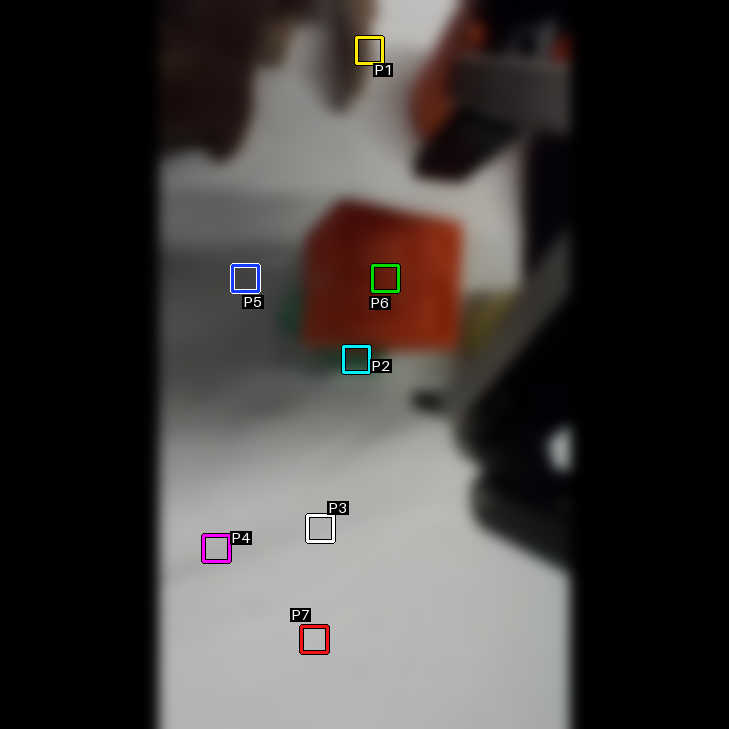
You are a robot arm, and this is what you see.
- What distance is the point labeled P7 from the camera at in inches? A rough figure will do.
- About 10 inches.
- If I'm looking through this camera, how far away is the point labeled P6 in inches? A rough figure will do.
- I'd say 6 inches.
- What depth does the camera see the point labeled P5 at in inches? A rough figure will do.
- Maybe 9 inches.
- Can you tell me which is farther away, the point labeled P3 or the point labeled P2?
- The point labeled P3, I'd say.
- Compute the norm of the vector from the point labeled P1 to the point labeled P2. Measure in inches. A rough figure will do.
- Estimated: 7 inches.
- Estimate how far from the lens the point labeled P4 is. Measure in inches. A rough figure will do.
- 9 inches, roughly.
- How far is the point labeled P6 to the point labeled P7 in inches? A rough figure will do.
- They're about 9 inches apart.
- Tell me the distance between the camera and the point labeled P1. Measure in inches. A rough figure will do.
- The point labeled P1 sits about 9 inches away.
